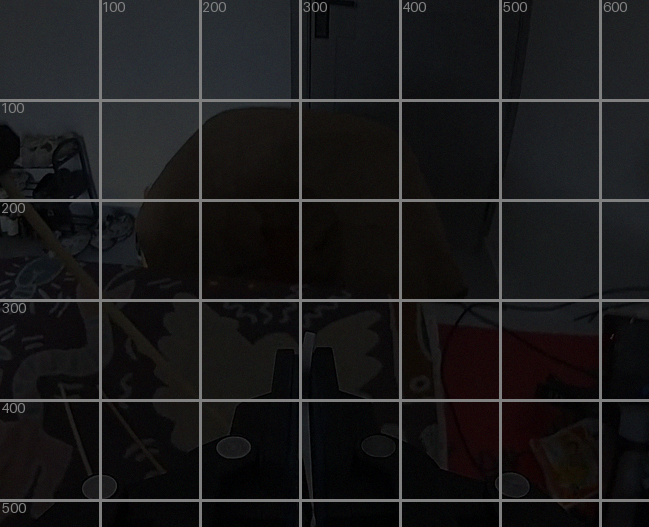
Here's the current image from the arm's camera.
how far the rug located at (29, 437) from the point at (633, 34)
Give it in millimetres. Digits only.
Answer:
1253
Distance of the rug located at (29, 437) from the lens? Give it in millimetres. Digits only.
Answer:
346
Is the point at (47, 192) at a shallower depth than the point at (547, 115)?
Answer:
No
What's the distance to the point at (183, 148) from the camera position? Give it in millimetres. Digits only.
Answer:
710
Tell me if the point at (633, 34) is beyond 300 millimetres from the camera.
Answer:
Yes
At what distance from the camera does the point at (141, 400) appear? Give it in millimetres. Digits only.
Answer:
407
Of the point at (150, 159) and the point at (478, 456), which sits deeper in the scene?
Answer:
point at (150, 159)
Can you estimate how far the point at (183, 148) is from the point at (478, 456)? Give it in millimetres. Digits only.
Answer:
651
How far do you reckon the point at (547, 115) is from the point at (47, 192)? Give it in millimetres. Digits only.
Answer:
2042
